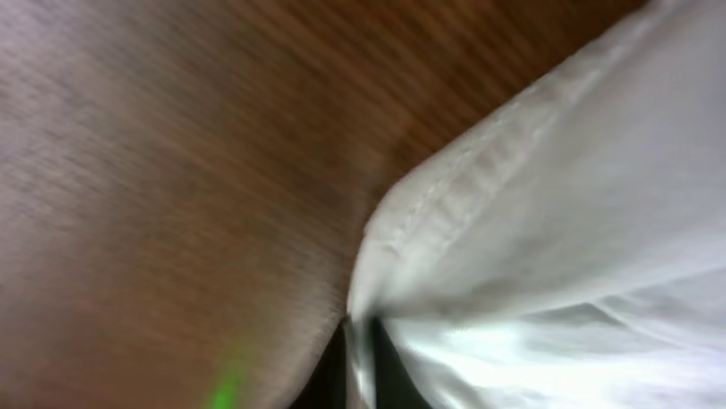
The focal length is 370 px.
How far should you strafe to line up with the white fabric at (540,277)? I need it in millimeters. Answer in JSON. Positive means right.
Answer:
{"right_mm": 37}
